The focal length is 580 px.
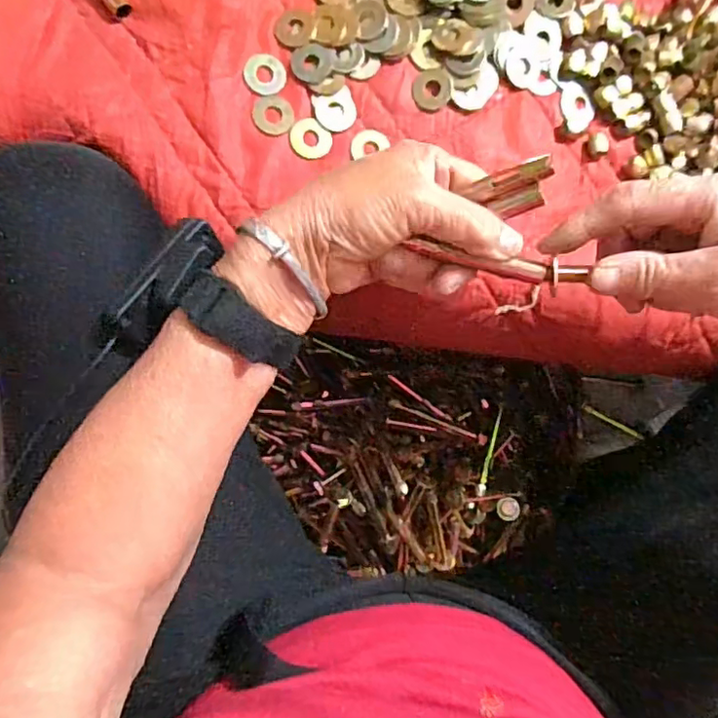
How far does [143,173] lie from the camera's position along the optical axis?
1.123 ft

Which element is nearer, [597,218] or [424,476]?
[597,218]

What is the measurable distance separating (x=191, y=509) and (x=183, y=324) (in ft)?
0.304

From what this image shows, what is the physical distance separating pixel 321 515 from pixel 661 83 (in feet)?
1.650

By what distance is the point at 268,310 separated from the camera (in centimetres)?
28.4

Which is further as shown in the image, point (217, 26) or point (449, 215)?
point (217, 26)

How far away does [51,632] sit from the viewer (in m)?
0.237

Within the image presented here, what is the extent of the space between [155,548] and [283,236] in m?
0.162

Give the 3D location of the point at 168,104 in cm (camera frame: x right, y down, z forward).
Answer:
(-11.2, -15.0, 35.0)

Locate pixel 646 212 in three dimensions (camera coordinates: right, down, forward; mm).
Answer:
(132, -67, 264)

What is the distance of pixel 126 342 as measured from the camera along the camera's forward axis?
29.3cm

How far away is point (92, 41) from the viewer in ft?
1.160

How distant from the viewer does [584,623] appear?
23.76 inches

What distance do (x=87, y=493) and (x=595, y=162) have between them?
35.7cm

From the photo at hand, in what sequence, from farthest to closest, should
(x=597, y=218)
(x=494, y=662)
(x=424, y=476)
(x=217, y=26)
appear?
(x=424, y=476) > (x=217, y=26) > (x=494, y=662) > (x=597, y=218)

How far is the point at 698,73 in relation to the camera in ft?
1.193

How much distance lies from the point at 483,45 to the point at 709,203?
0.185 meters

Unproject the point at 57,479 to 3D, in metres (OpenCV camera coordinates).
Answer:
(-0.140, 0.057, 0.273)

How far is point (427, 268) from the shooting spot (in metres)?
0.304

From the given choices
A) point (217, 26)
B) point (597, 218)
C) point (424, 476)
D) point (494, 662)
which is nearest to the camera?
point (597, 218)

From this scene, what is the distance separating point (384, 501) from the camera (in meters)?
0.588

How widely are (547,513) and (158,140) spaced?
0.552 metres

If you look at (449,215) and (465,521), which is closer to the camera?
(449,215)
